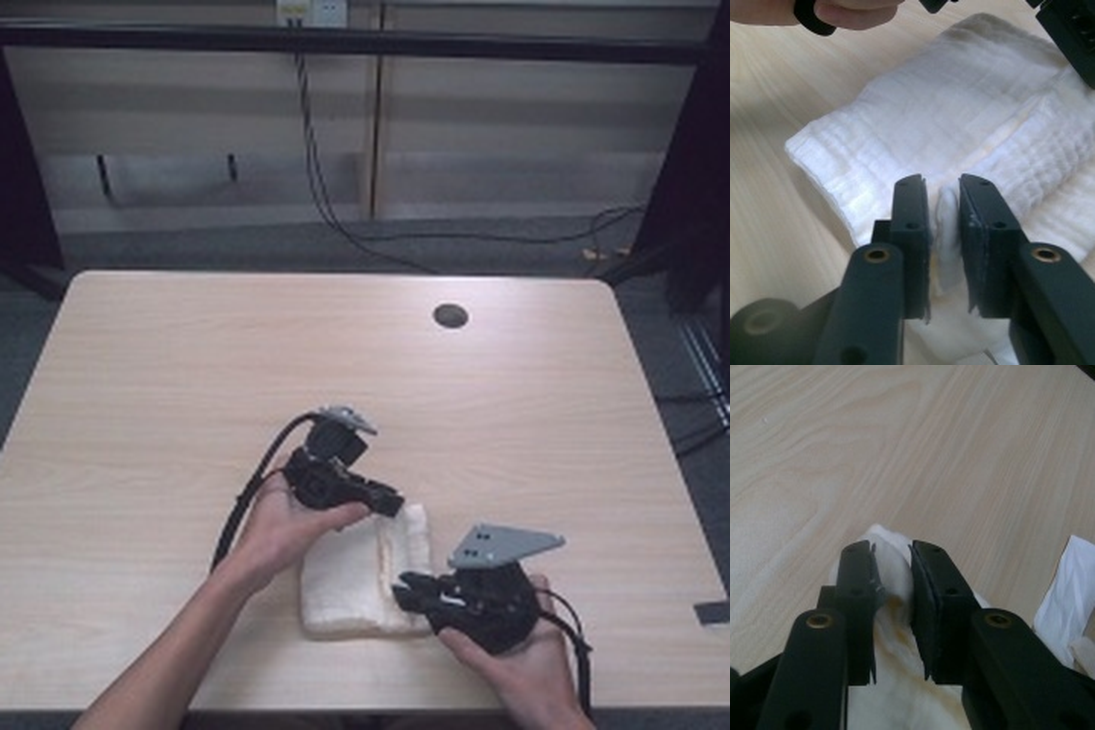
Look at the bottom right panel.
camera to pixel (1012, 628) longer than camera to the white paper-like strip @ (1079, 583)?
No.
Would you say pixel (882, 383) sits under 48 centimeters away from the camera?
Yes.
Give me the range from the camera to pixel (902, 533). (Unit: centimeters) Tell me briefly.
Pixel (902, 533) lies at roughly 16.4 centimeters from the camera.
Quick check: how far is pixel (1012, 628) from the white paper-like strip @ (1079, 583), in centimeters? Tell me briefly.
The actual distance between pixel (1012, 628) and the white paper-like strip @ (1079, 583) is close to 16.1 centimeters.
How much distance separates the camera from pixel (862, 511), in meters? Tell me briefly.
The camera is separated from pixel (862, 511) by 0.158 meters.
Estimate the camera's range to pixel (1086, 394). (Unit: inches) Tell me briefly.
From where the picture was taken, pixel (1086, 394) is about 13.1 inches away.
